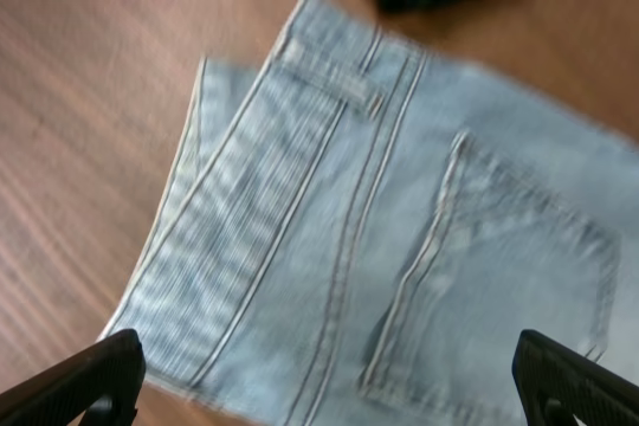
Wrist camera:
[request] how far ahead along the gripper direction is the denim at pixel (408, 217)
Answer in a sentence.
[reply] Counting only the direction the gripper points, the denim at pixel (408, 217) is ahead of the jaw tips by 0.119 m.
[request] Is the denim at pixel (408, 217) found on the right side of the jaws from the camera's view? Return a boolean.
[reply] True
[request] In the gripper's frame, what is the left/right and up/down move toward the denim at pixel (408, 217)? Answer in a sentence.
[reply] In the gripper frame, pointing the fingers straight at the denim at pixel (408, 217) calls for a shift of 0.043 m to the right and 0.023 m down.
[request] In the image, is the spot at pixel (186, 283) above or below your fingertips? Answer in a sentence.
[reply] The spot at pixel (186, 283) appears above the fingertips in the image.
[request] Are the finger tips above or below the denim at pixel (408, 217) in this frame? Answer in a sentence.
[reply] The finger tips appear below the denim at pixel (408, 217) in the frame.
